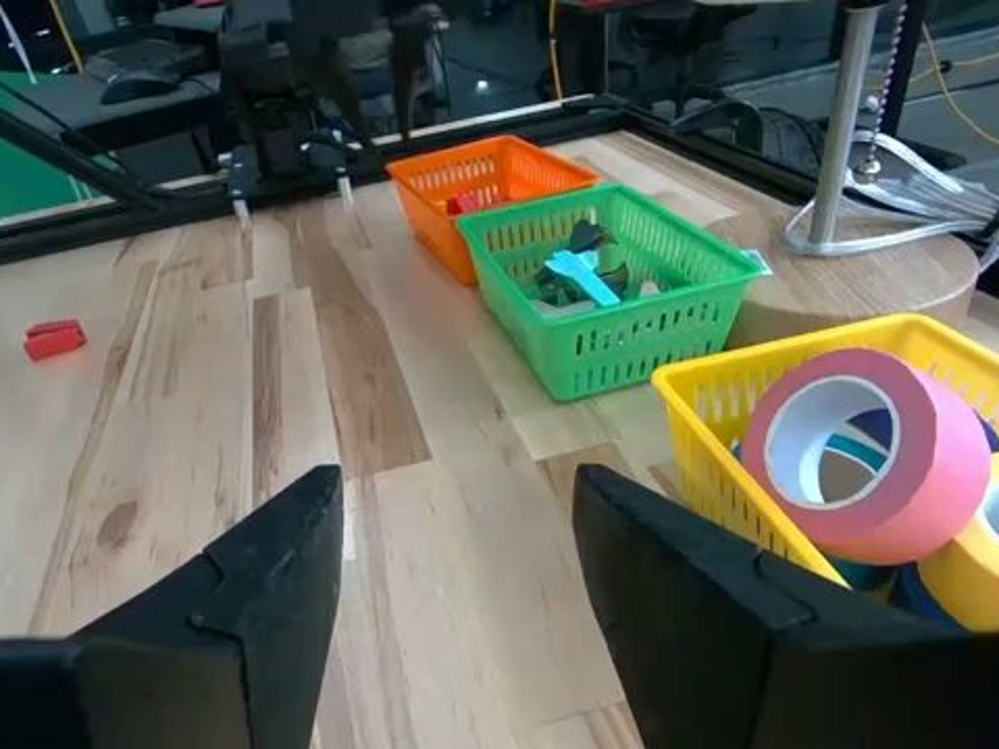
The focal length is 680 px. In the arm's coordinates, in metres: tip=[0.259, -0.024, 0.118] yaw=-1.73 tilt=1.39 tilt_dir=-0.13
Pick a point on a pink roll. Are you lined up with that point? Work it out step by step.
Pink roll: pixel (860, 456)
Going straight down, the gripper lands: below the image
Error right in the image ≈ 0.135 m
Error up in the image ≈ 0.102 m
Image right, in the arm's axes = (cos(yaw), sin(yaw)) = (cos(-1.73), sin(-1.73)) = (-0.159, -0.987)
Image up, in the arm's axes = (-sin(yaw), cos(yaw)) = (0.987, -0.159)
Move = error right × image right + error up × image up = 0.135 × (-0.159, -0.987) + 0.102 × (0.987, -0.159) = (0.079, -0.149) m
Target = tip + move = (0.259, -0.024) + (0.079, -0.149) = (0.338, -0.173) m
Length of the move = √(0.079² + (-0.149)²) = 0.169 m
Lined up (within 0.02 m)? 0.169 ≥ 0.02, so no
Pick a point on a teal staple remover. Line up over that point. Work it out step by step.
Teal staple remover: pixel (579, 281)
Going straight down, the gripper lands: below the image
Error right in the image ≈ 0.071 m
Error up in the image ≈ 0.259 m
Image right, in the arm's axes = (cos(yaw), sin(yaw)) = (cos(-1.73), sin(-1.73)) = (-0.159, -0.987)
Image up, in the arm's axes = (-sin(yaw), cos(yaw)) = (0.987, -0.159)
Move = error right × image right + error up × image up = 0.071 × (-0.159, -0.987) + 0.259 × (0.987, -0.159) = (0.244, -0.111) m
Target = tip + move = (0.259, -0.024) + (0.244, -0.111) = (0.503, -0.135) m
Length of the move = √(0.244² + (-0.111)²) = 0.268 m
Lined up before the move (within 0.02 m)? 0.268 ≥ 0.02, so no
